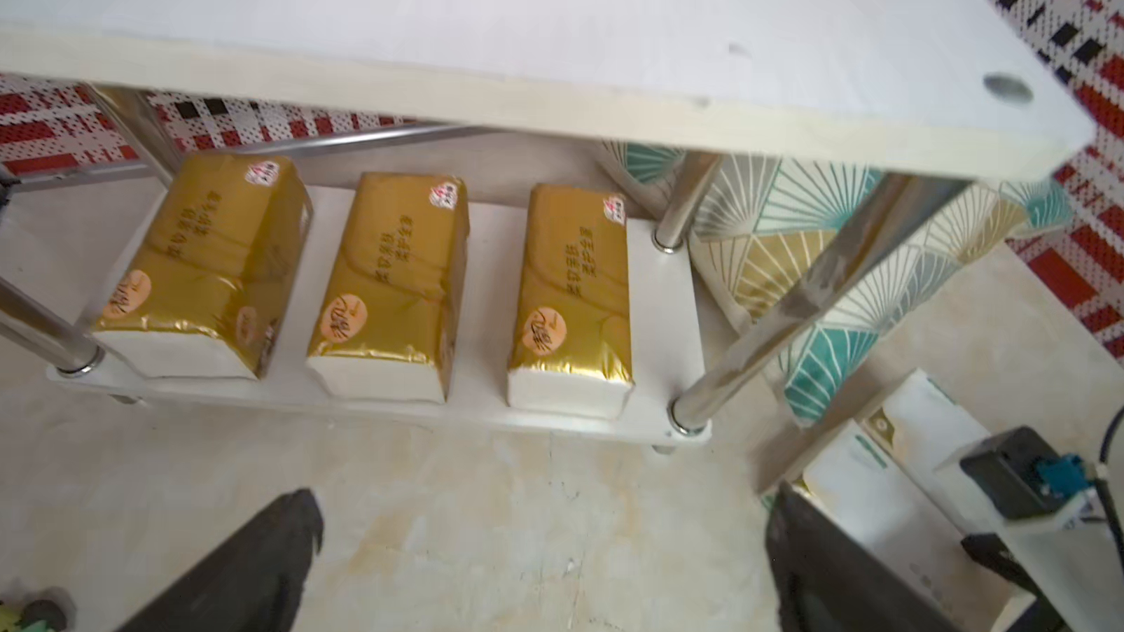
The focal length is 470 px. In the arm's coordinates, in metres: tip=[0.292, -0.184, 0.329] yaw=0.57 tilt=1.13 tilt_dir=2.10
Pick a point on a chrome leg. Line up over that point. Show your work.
Chrome leg: pixel (907, 198)
Where the gripper would land: (491, 606)
Offset right in the image ≈ 0.128 m
Offset up in the image ≈ 0.094 m
Image right, in the arm's axes = (cos(yaw), sin(yaw)) = (cos(0.57), sin(0.57)) = (0.842, 0.540)
Image up, in the arm's axes = (-sin(yaw), cos(yaw)) = (-0.540, 0.842)
Move = offset right × image right + offset up × image up = 0.128 × (0.842, 0.540) + 0.094 × (-0.540, 0.842) = (0.057, 0.148) m
Goal = tip + move = (0.292, -0.184) + (0.057, 0.148) = (0.349, -0.036) m
Length of the move = √(0.057² + 0.148²) = 0.159 m
Lined up already (within 0.02 m)? 0.159 ≥ 0.02, so no
